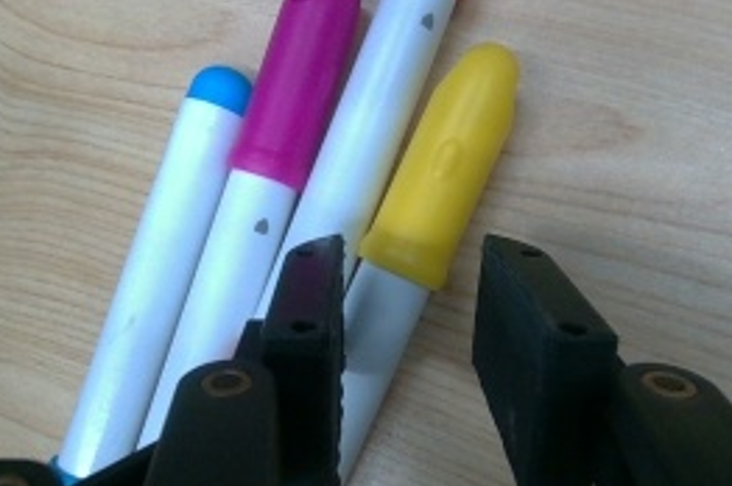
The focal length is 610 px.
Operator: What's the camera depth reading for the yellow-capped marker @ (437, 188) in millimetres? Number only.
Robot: 111
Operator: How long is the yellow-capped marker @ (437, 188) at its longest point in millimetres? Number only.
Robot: 47
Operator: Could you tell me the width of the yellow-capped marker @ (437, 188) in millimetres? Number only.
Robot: 16
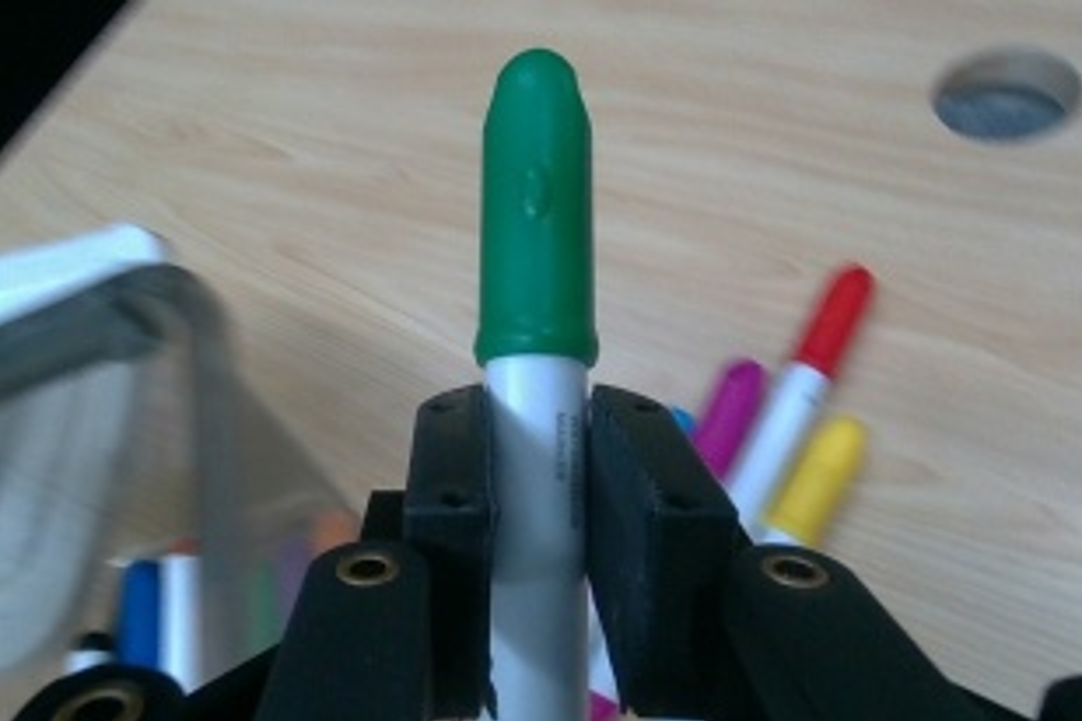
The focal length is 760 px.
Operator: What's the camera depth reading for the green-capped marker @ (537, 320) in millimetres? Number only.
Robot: 97
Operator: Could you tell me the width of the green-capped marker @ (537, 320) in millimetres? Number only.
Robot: 14
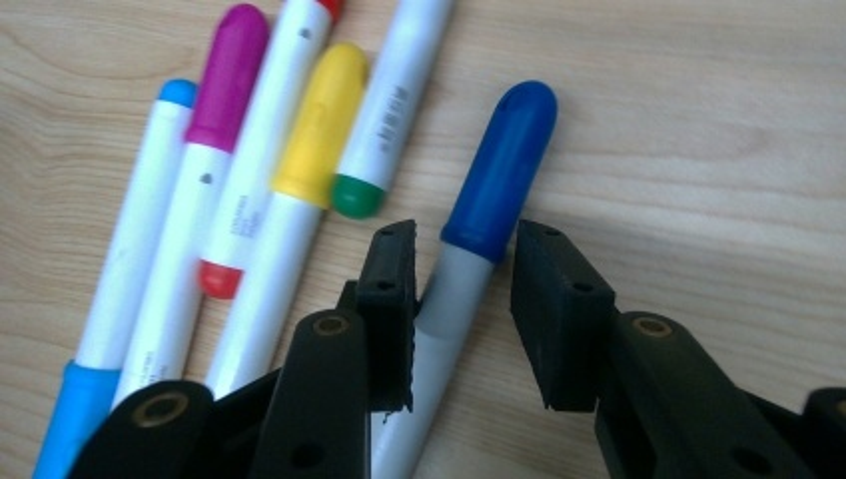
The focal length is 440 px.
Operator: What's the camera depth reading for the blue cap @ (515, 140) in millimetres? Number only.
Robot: 109
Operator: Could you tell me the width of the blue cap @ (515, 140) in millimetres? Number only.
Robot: 15
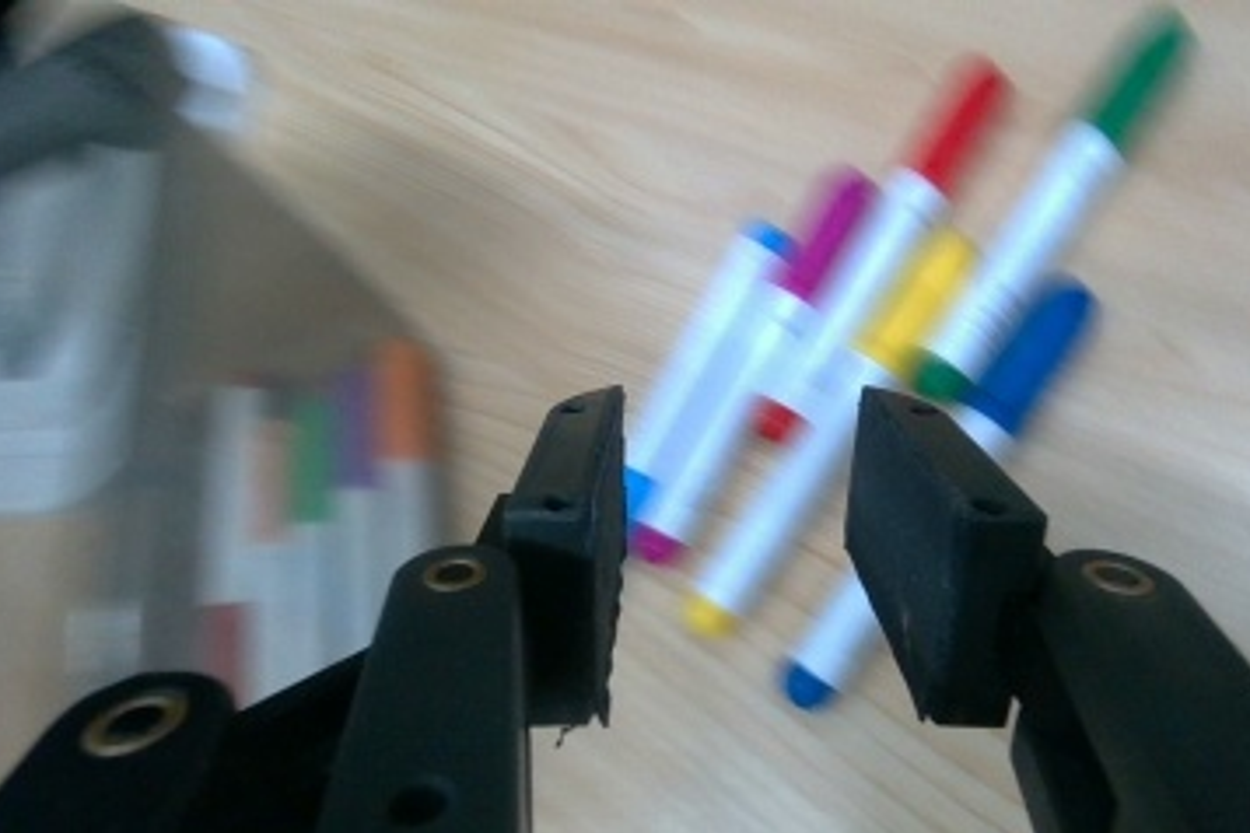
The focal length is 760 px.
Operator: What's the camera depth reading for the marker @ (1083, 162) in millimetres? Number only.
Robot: 214
